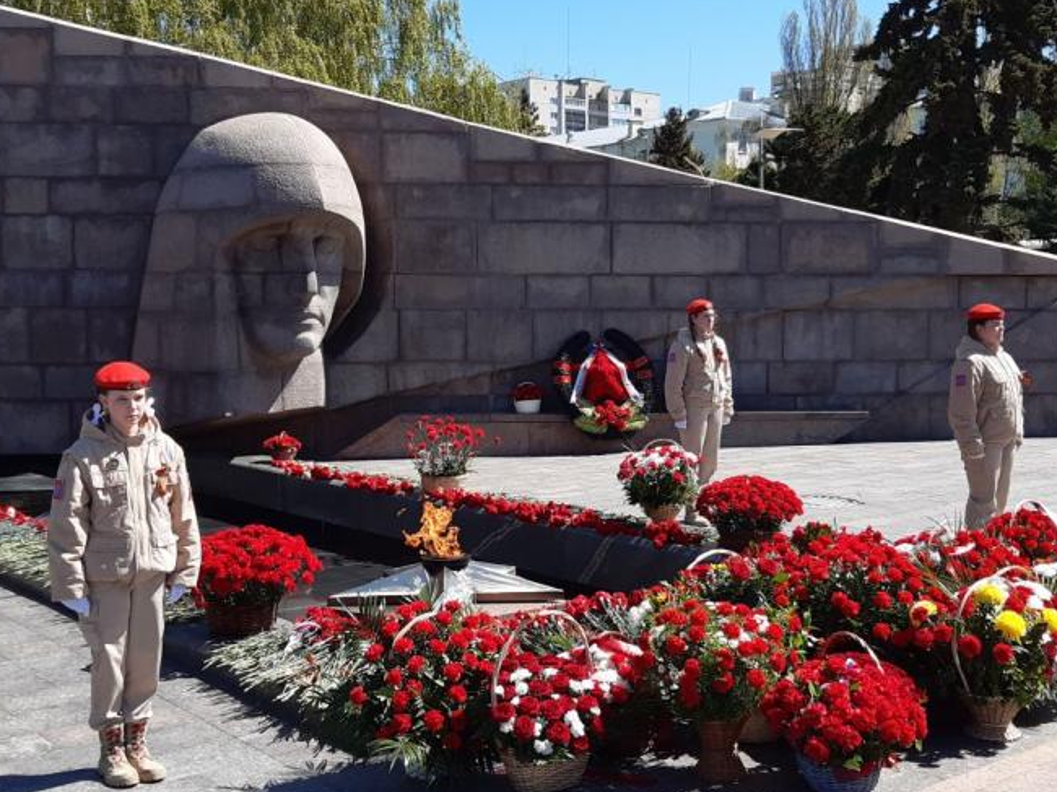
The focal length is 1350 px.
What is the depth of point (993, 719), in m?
5.75
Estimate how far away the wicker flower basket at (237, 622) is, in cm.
733.2
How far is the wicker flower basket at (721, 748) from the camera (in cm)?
538.7
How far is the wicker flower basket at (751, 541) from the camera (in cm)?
859.4
